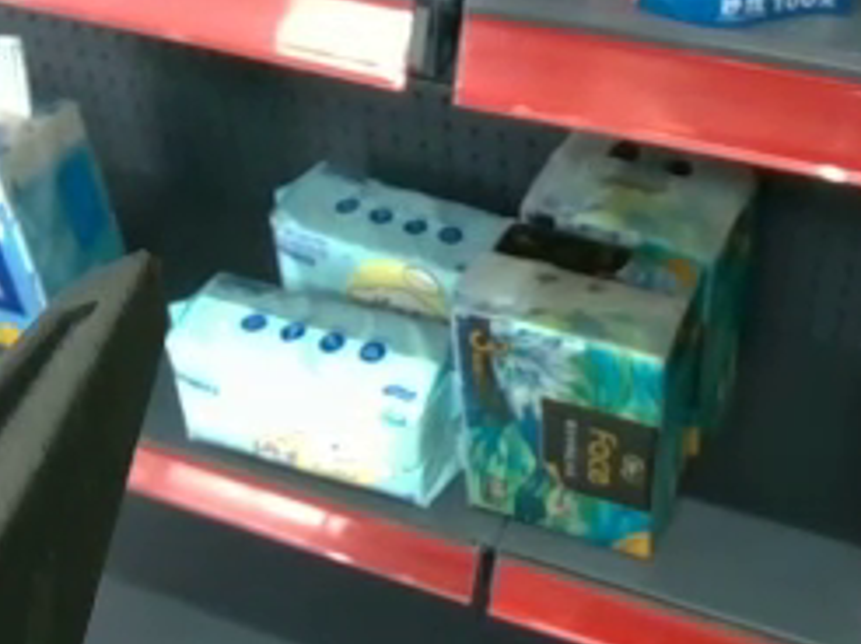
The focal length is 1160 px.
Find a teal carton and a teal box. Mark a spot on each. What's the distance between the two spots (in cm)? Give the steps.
Teal carton: pixel (313, 376), depth ~ 75.6 cm
Teal box: pixel (572, 341), depth ~ 65.0 cm
Difference in the image plane ~ 16.6 cm
Depth difference = 75.6 - 65.0 = 10.6 cm
Straight-line distance = sqrt(difference in the image plane**2 + depth difference**2) = sqrt(16.6**2 + 10.6**2) = 19.7 cm
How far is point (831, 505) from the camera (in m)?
0.793
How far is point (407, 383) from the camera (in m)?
0.740
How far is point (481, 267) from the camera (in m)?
0.673
